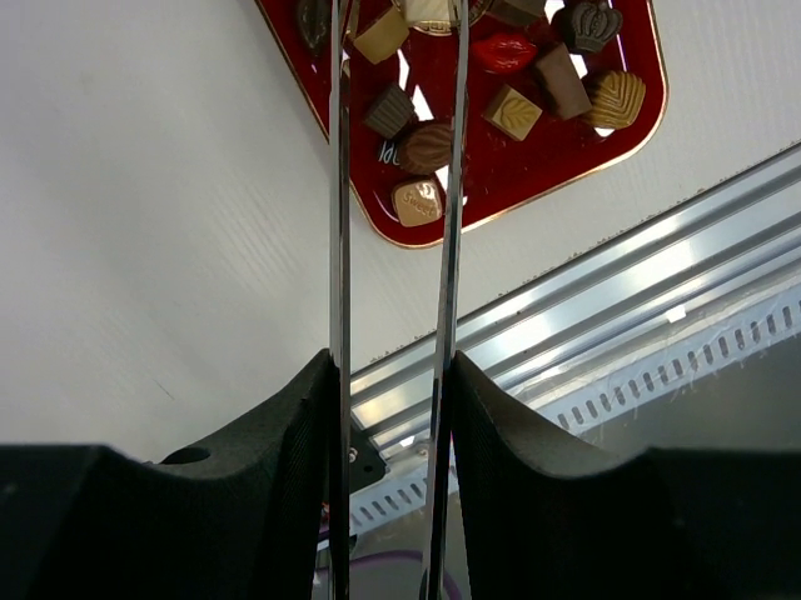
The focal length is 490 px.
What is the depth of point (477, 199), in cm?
27.5
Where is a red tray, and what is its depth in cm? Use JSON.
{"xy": [507, 174], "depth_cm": 27.2}
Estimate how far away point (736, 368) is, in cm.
34.2
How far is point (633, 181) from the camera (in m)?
0.283
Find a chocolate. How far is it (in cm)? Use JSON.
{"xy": [560, 80], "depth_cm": 23.7}
